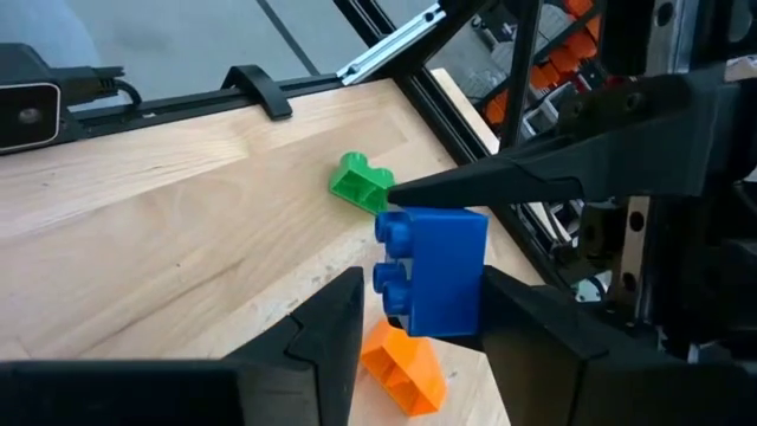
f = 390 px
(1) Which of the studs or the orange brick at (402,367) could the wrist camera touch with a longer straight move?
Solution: The orange brick.
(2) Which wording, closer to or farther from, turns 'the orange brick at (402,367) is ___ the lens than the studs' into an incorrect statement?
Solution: Closer to.
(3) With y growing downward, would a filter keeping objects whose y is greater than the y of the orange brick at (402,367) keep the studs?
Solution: No.
